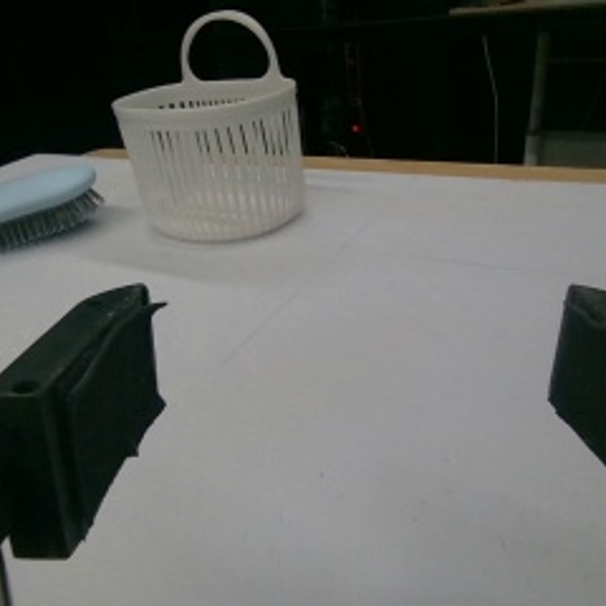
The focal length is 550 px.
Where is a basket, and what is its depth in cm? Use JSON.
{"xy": [208, 130], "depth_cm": 34.0}
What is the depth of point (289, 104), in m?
0.362
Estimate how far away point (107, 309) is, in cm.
8.6
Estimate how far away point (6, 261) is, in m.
0.405
